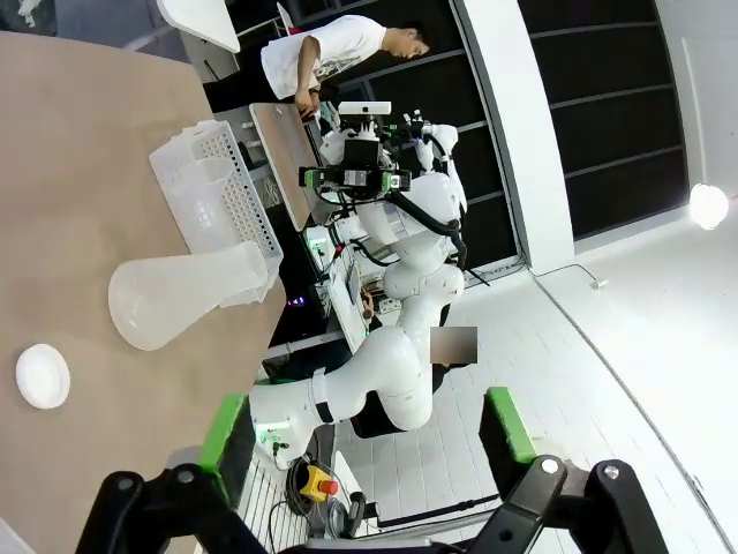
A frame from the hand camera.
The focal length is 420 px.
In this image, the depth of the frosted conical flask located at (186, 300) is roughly 15.7 in.
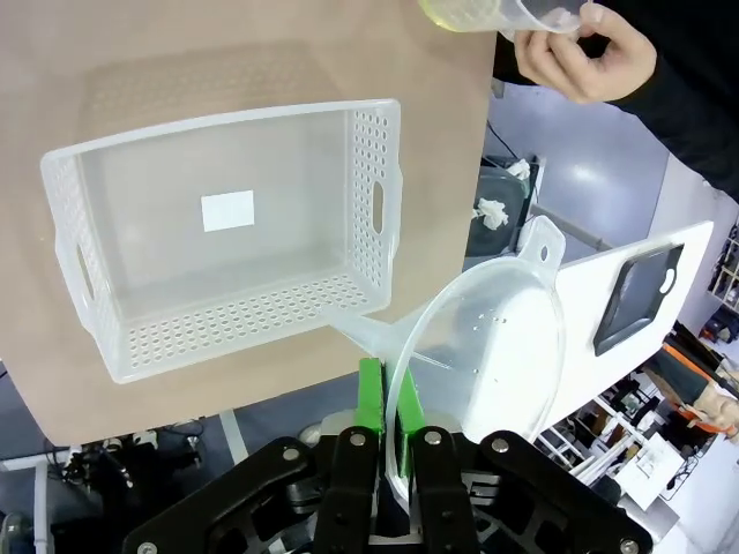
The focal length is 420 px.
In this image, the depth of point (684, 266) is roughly 45.8 in.
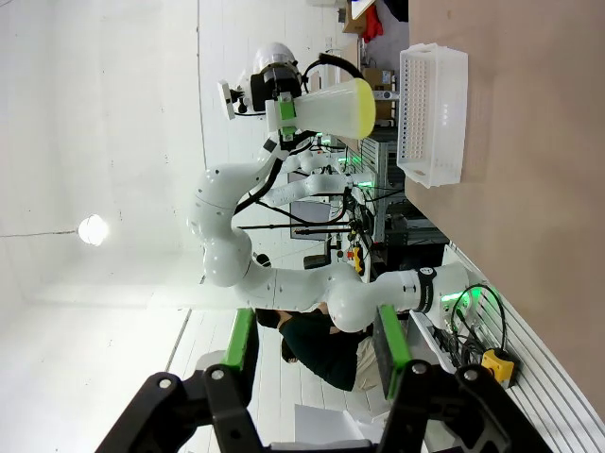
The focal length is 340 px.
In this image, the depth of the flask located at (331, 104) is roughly 20.3 in.
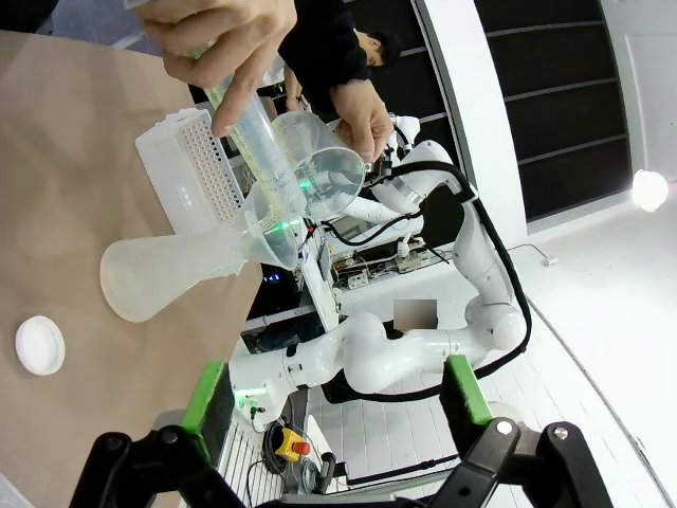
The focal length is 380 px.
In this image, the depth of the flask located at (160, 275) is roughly 15.6 in.
